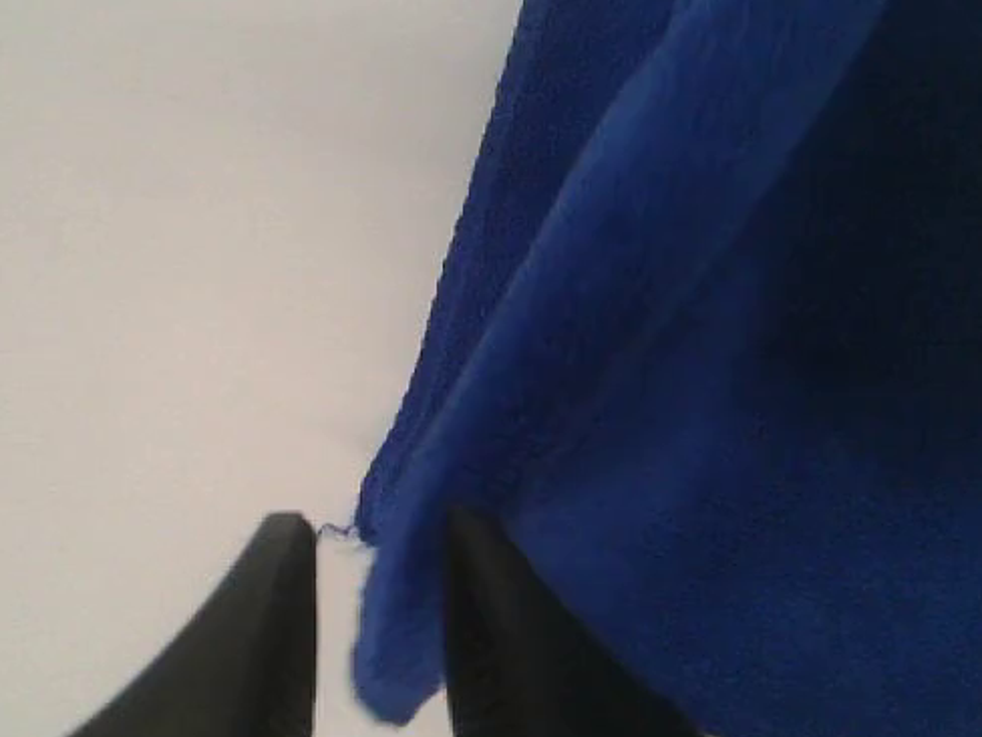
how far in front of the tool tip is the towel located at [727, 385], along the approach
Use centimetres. 6.6
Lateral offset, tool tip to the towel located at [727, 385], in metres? 0.065 to the right
